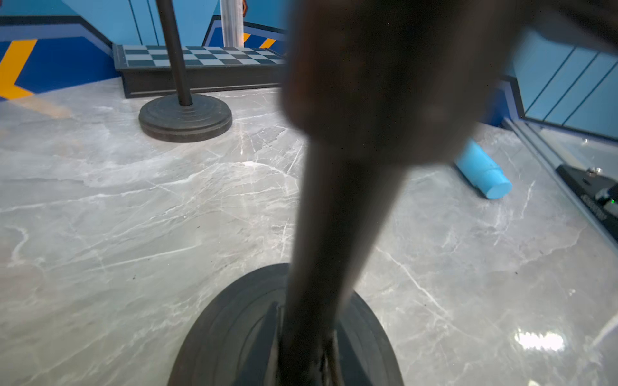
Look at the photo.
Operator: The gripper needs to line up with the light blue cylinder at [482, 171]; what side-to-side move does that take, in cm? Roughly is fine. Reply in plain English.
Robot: The off-center distance of the light blue cylinder at [482, 171] from the gripper centerline is 21 centimeters to the right.
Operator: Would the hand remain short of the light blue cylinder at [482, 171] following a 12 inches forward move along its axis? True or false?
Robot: false
